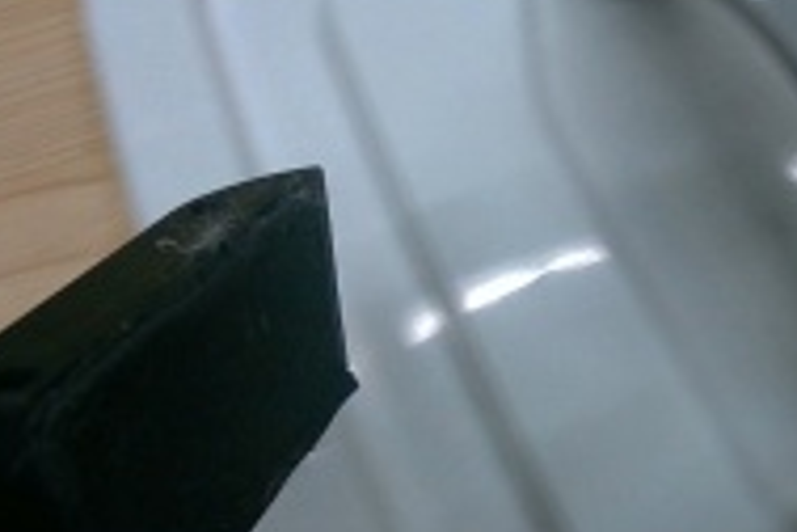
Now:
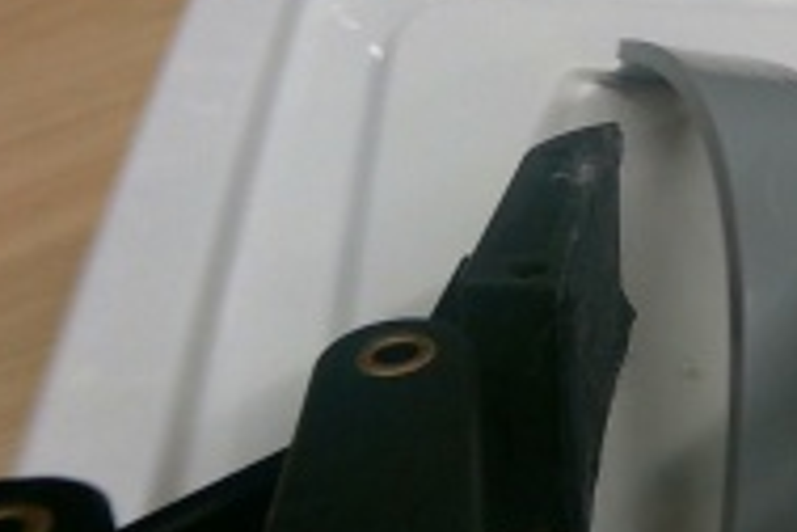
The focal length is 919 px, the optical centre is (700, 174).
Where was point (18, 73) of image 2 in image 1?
out of view
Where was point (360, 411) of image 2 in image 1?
on the gripper
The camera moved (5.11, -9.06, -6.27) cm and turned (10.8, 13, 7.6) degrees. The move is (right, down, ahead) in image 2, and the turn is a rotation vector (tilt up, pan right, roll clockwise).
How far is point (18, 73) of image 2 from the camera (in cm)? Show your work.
In image 1: out of view, so can't triangulate
Depth ≈ 31.5 cm
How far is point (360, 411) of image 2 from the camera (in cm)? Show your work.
In image 1: it moves with the camera, so can't triangulate
Depth ≈ 6.4 cm
